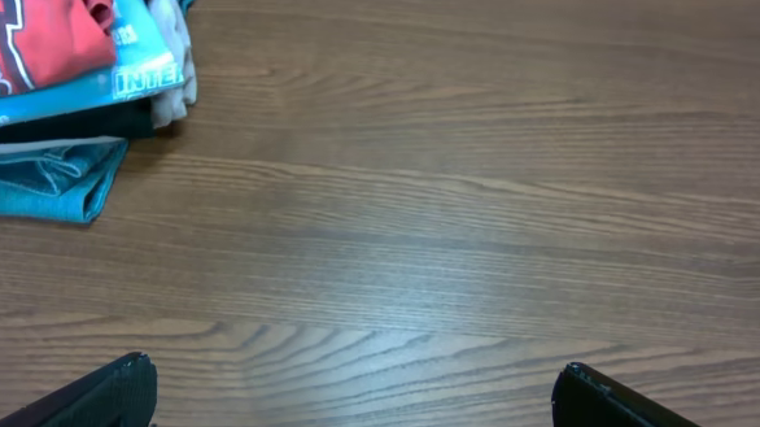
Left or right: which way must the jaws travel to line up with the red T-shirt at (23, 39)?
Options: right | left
left
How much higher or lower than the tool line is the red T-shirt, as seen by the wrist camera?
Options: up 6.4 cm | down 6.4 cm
up 6.4 cm
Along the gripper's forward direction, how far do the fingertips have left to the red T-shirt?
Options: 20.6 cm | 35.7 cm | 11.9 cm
20.6 cm
